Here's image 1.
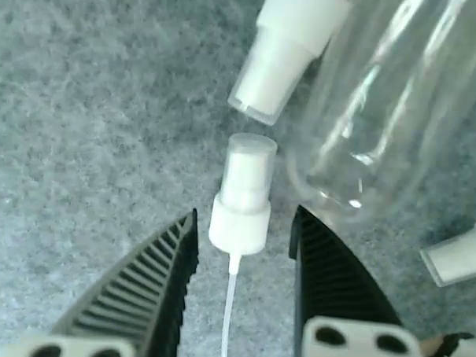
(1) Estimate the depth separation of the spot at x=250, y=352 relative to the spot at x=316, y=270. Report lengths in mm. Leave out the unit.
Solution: 85
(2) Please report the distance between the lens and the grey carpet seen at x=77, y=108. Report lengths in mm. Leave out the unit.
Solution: 139
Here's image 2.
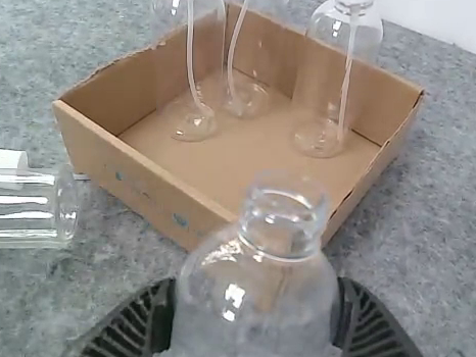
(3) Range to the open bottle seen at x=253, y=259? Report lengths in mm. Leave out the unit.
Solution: 118
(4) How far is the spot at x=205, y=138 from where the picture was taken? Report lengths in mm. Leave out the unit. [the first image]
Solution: 142
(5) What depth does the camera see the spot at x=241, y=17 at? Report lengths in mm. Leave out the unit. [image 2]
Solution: 284
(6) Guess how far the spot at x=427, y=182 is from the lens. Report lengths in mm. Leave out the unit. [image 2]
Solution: 306
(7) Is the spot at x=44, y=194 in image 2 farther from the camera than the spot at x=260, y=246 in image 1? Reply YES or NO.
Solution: YES
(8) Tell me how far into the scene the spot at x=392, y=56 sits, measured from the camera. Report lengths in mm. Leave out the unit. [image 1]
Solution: 128
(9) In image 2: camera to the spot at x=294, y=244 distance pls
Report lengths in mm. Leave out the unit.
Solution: 116
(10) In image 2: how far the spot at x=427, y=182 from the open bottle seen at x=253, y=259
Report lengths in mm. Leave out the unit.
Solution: 225
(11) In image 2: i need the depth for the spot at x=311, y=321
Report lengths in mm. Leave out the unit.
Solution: 115
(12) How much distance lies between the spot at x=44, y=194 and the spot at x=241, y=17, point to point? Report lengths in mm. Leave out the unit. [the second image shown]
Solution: 159
